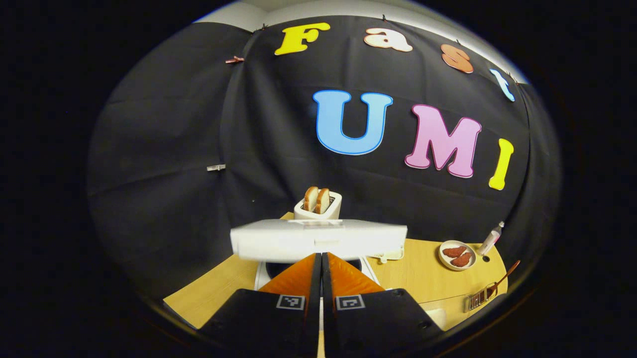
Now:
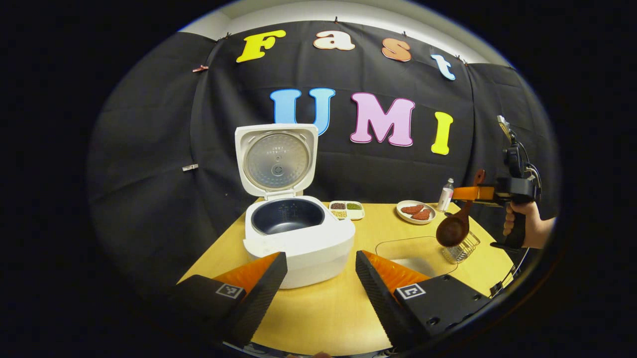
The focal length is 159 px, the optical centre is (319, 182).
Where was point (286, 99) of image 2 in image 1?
[332, 102]
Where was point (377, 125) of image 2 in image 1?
[438, 147]
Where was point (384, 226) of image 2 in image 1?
[420, 270]
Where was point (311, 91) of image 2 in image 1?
[364, 96]
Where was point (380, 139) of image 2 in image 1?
[439, 166]
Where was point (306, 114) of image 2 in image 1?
[355, 123]
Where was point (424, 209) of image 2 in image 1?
[465, 252]
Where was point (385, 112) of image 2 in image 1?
[449, 133]
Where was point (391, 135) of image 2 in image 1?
[452, 162]
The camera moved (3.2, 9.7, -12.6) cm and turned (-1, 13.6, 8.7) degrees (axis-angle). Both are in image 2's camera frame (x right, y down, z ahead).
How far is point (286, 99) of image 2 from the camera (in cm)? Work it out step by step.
In image 1: (332, 102)
Lens distortion: too large to triangulate
Depth ~ 69.3 cm
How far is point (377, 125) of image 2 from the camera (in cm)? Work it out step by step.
In image 1: (438, 147)
Lens distortion: too large to triangulate
Depth ~ 72.1 cm
